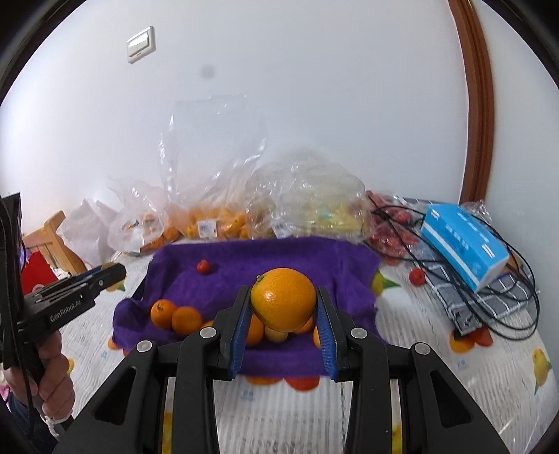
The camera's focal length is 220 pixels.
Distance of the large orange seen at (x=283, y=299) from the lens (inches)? 3.9
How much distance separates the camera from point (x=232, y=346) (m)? 0.070
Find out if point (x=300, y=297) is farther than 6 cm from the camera yes
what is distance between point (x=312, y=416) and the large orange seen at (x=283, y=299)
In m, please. 0.158
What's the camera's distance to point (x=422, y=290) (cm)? 26.4
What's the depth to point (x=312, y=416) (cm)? 15.6
